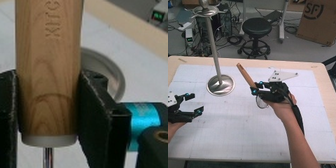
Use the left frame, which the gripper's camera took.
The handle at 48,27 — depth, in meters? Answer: 0.094
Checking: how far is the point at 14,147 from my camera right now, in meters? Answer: 0.077
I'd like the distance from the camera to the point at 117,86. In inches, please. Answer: 14.7
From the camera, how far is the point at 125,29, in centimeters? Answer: 50.0
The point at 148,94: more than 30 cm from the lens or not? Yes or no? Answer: Yes
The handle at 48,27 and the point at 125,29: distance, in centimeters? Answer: 42.0
